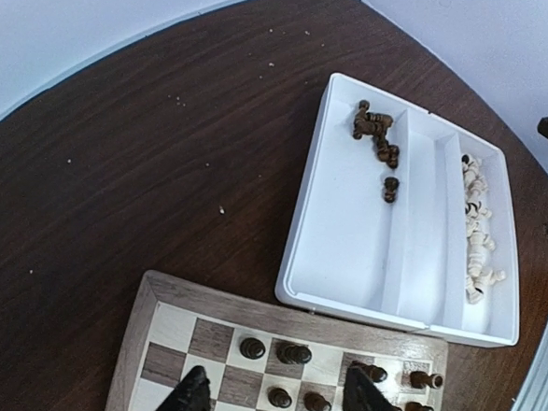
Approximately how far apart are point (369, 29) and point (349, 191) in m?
0.365

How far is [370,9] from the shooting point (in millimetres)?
542

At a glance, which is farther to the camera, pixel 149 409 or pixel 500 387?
pixel 500 387

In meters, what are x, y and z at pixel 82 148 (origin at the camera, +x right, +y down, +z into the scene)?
(-0.209, -0.064, 0.298)

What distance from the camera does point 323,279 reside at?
0.924ft

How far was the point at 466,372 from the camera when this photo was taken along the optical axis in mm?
268

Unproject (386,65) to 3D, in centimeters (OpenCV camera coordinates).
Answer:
(18.2, -22.8, 45.6)

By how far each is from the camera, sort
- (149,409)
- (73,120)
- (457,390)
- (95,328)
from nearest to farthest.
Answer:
1. (149,409)
2. (95,328)
3. (457,390)
4. (73,120)

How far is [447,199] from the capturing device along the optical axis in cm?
35.4

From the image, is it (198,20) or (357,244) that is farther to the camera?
(198,20)

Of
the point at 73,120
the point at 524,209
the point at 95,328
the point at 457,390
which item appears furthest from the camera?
the point at 524,209

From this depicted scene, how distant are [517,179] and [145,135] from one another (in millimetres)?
555

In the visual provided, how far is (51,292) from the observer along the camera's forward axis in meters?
0.231

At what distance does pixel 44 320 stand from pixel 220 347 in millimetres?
168

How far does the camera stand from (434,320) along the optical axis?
28.3 cm

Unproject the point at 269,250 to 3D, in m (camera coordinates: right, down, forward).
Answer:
(-0.004, 0.042, 0.289)

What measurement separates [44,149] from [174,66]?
0.192 metres

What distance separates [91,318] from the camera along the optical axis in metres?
0.231

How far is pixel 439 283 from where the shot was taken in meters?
0.303

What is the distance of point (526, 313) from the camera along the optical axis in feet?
1.027

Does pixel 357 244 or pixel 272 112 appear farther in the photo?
pixel 272 112

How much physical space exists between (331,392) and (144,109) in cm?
34.6

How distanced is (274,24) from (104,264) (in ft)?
1.385
